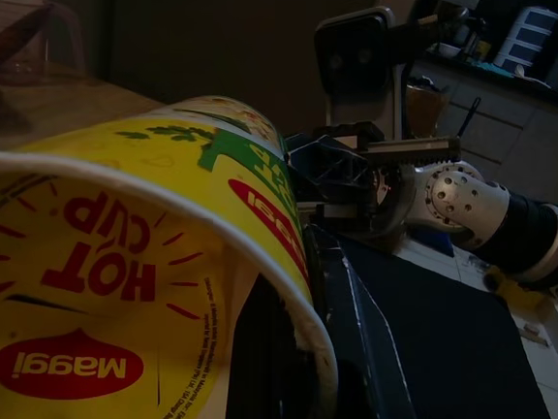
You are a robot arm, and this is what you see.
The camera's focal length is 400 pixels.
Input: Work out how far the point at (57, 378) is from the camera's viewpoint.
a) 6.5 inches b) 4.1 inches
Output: b) 4.1 inches
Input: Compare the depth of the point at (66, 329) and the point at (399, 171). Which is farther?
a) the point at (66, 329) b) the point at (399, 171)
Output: b) the point at (399, 171)
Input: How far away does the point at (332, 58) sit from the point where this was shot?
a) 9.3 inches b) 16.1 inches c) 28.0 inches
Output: a) 9.3 inches
